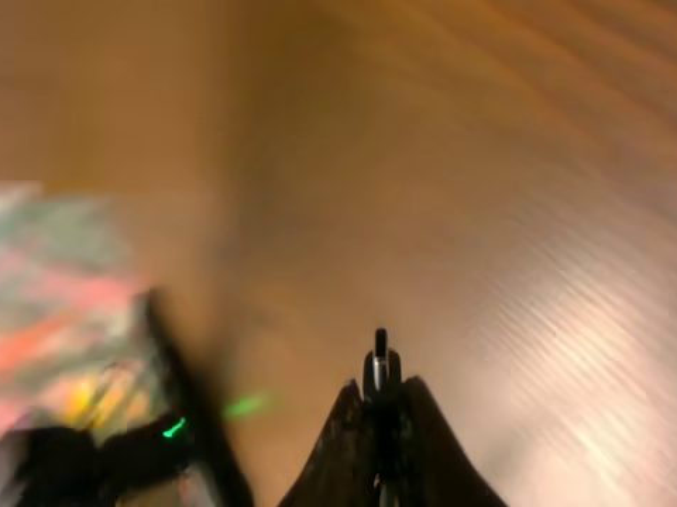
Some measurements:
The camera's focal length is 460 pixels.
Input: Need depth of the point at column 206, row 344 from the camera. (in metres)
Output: 0.44
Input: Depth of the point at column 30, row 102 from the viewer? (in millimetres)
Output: 724
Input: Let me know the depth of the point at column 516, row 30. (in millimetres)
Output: 155
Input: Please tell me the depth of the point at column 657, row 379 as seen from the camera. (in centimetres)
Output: 13
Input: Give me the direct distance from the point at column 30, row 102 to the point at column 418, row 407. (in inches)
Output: 33
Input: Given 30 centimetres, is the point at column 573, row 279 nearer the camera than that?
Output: yes
